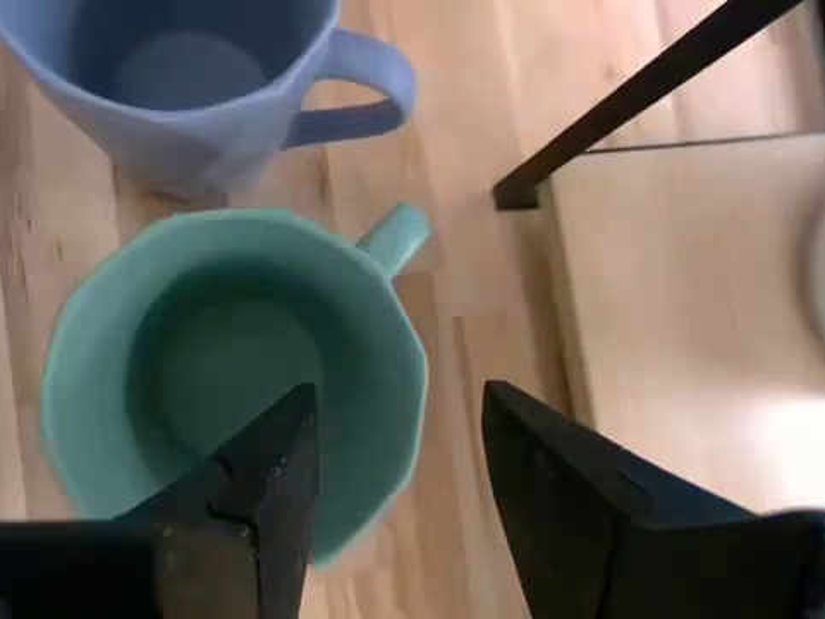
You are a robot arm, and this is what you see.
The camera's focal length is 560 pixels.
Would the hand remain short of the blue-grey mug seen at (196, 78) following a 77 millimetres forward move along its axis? yes
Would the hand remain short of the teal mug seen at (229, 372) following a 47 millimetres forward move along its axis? yes
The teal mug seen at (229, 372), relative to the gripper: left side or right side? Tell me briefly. I'd say left.
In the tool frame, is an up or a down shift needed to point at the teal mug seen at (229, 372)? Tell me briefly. Go down.
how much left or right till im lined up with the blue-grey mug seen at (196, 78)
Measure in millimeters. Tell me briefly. It comes to 74 millimetres to the left.
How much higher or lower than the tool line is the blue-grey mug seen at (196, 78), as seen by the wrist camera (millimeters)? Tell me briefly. Jog 65 millimetres up.
